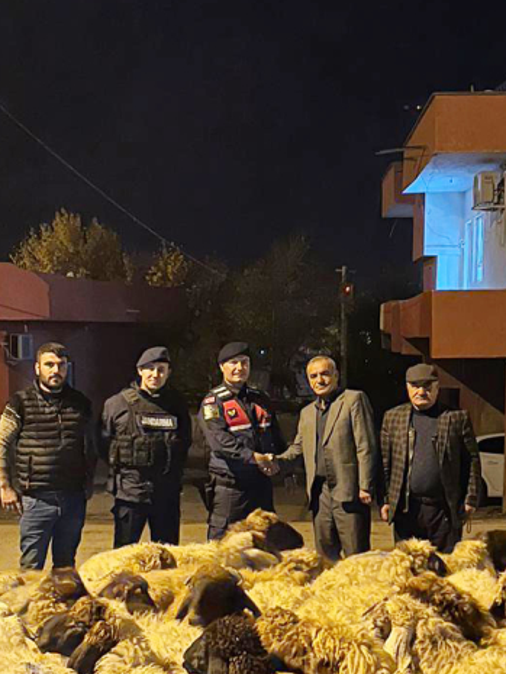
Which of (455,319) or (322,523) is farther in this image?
(455,319)

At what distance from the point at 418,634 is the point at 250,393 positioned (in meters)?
3.61

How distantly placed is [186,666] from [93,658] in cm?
34

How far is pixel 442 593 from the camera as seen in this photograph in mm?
4008

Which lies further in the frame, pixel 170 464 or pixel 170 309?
pixel 170 309

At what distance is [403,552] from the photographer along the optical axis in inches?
194

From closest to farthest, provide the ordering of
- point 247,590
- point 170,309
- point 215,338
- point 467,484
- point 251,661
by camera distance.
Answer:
point 251,661 → point 247,590 → point 467,484 → point 170,309 → point 215,338

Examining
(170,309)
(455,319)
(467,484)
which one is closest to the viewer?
(467,484)

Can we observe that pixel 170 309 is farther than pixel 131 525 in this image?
Yes

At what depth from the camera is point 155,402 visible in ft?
23.5

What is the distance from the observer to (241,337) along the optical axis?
45131mm

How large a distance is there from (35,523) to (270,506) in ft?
5.39

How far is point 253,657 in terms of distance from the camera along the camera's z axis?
3318mm

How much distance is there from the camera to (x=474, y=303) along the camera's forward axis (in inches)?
612

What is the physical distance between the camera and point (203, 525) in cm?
1358

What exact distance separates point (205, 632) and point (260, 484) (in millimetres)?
3636

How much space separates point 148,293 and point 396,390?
10.3m

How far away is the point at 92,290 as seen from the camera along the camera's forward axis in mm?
29789

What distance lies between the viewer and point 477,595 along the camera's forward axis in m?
4.53

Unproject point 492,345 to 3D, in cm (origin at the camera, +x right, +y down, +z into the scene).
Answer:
(360, 15, 1548)

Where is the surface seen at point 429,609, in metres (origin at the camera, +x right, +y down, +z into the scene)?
(0.68, 1.05, 3.86)

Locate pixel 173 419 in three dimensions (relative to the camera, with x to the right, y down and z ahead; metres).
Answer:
(-0.55, 0.58, 7.10)

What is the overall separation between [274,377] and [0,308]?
2636cm
